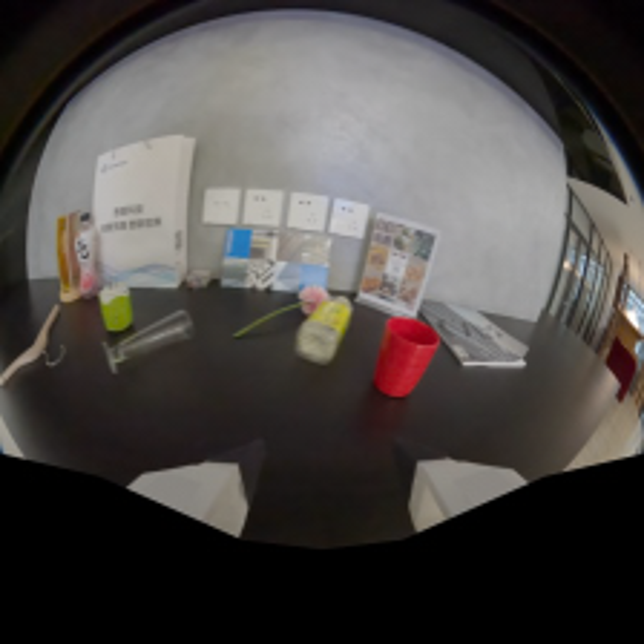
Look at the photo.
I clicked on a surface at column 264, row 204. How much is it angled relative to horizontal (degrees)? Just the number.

88

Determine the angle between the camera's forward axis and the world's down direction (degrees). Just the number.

62

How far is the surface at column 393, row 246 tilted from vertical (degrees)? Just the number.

3

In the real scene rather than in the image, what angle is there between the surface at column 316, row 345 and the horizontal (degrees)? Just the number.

77

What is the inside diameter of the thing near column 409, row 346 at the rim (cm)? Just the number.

6.3

